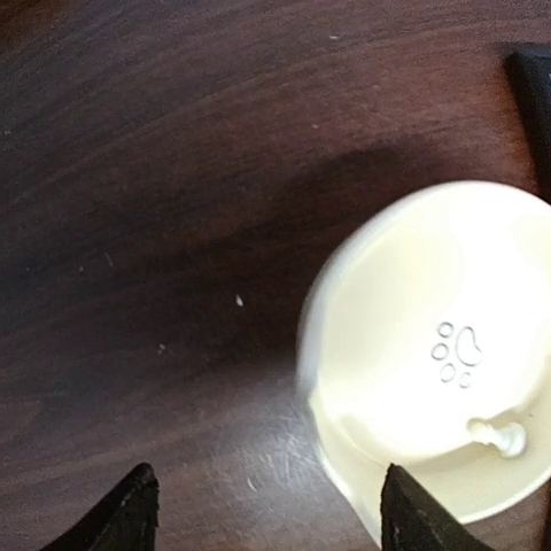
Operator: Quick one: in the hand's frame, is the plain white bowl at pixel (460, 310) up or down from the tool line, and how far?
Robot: up 2.0 centimetres
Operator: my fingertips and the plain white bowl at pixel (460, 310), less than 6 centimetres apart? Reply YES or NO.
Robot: NO
